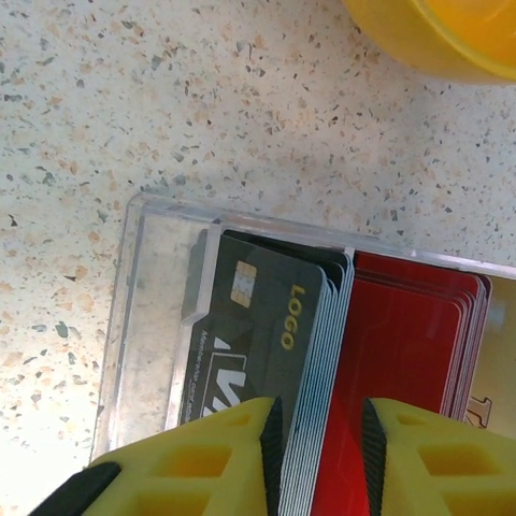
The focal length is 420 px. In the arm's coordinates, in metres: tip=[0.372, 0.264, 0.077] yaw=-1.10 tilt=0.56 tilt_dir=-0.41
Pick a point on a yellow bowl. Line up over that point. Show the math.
Yellow bowl: at (459, 40)
Where the gripper would land: (309, 406)
Error right in the image ≈ 0.039 m
Error up in the image ≈ 0.088 m
Image right, in the arm's axes = (cos(yaw), sin(yaw)) = (cos(-1.10), sin(-1.10)) = (0.454, -0.891)
Image up, in the arm's axes = (-sin(yaw), cos(yaw)) = (0.891, 0.454)
Move = error right * image right + error up * image up = 0.039 * (0.454, -0.891) + 0.088 * (0.891, 0.454) = (0.096, 0.005) m
Goal = tip + move = (0.372, 0.264) + (0.096, 0.005) = (0.468, 0.269) m
Distance to move = sqrt(0.096^2 + 0.005^2) = 0.096 m
Lined up before the move (within 0.02 m)? 0.096 >= 0.02, so no
